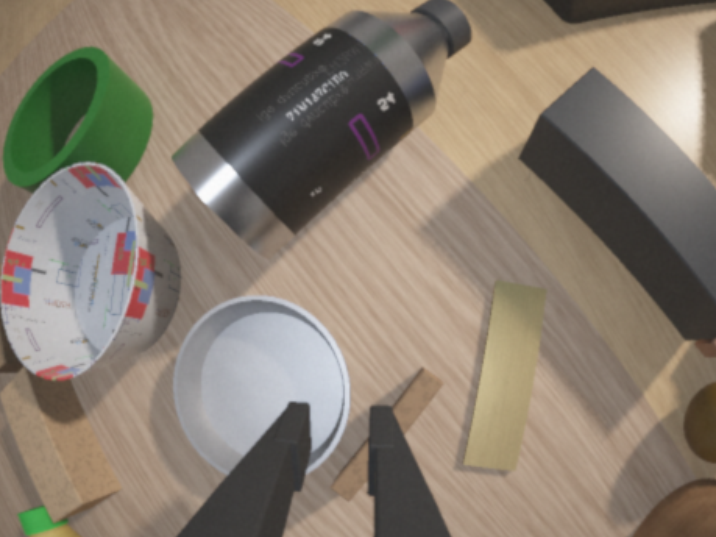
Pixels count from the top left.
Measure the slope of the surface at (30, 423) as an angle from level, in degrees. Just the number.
0
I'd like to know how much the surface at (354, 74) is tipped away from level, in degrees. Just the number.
24
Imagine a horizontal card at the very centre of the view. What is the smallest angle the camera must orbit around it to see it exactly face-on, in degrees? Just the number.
14
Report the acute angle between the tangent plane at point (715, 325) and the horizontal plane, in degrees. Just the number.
90
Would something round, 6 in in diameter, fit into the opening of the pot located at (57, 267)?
no
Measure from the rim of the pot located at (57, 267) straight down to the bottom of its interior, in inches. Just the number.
2
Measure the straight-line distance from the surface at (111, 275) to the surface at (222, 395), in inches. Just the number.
4
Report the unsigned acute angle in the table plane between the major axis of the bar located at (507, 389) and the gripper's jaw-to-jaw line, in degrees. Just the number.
81
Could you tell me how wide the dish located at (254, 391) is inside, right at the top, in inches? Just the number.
3
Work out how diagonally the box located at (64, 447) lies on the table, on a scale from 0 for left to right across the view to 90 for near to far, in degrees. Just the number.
56
